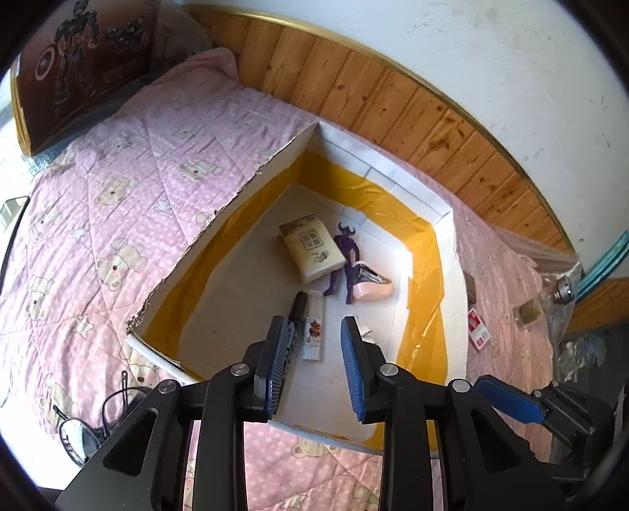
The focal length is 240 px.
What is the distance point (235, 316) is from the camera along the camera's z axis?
0.235m

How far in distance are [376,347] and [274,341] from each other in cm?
4.2

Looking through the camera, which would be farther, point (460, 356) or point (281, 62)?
point (281, 62)

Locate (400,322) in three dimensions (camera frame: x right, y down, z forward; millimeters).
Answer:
(116, 80, 296)

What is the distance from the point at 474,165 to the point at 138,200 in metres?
0.760

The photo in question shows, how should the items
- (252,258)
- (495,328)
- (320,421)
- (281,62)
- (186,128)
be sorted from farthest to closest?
(281,62), (495,328), (186,128), (252,258), (320,421)

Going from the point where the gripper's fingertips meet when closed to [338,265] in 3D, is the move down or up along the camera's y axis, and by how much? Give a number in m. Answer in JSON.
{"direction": "up", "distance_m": 0.029}

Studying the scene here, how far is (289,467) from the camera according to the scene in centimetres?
17.0

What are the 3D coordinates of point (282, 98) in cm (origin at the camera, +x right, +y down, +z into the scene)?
(-7.6, -43.4, 54.4)

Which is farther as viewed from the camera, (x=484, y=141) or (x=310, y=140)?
(x=484, y=141)

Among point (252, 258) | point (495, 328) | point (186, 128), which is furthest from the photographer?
point (495, 328)

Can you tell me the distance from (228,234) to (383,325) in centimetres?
21.8

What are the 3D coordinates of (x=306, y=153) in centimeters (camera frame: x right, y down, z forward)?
(-0.6, -14.7, 31.0)

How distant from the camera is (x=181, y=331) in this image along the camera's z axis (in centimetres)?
18.3

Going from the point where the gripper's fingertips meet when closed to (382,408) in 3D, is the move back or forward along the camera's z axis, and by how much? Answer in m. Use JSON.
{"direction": "back", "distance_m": 0.066}

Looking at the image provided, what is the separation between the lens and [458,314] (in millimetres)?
200

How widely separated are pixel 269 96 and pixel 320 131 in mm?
375

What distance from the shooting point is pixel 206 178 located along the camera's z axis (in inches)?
12.37

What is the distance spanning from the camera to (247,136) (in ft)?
1.317

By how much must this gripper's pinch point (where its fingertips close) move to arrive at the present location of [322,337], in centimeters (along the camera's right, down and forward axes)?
(1.3, 5.0, 12.9)

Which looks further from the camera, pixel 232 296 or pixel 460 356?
pixel 232 296

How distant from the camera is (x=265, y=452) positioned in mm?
172

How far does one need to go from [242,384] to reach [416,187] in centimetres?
30.7

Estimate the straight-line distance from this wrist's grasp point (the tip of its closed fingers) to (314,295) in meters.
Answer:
0.144

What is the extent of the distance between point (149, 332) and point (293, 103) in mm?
637

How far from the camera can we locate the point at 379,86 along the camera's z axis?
0.459m

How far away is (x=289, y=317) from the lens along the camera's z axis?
24.8 centimetres
